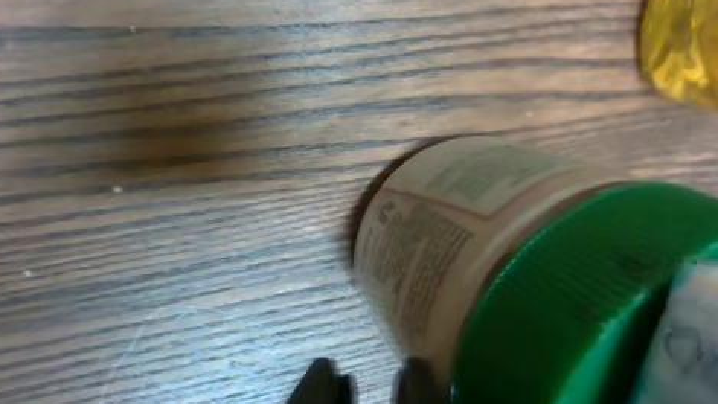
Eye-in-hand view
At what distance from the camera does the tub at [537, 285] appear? approx. 78 mm
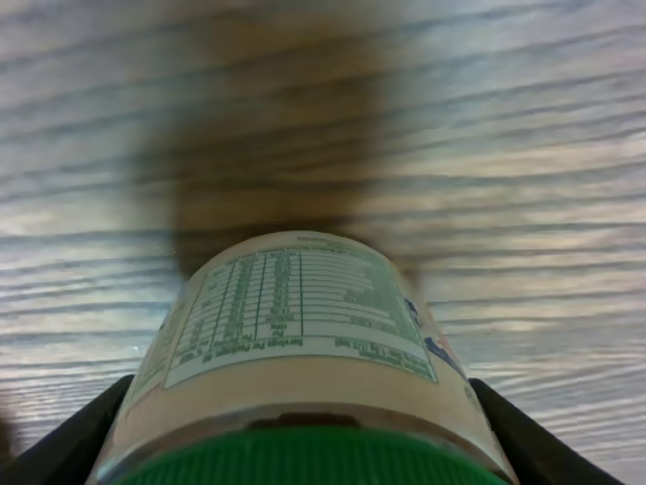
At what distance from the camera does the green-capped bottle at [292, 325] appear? approx. 72 mm
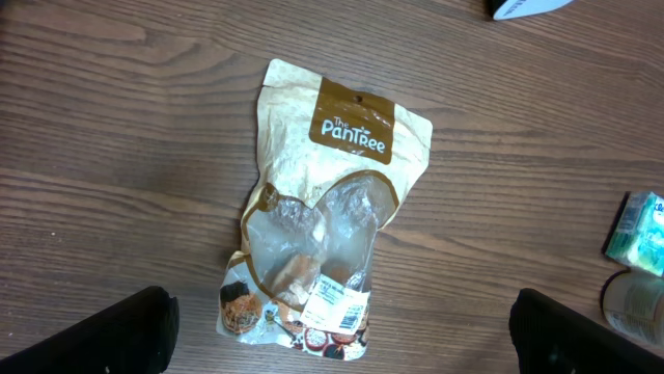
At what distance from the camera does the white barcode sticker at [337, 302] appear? approx. 266 mm
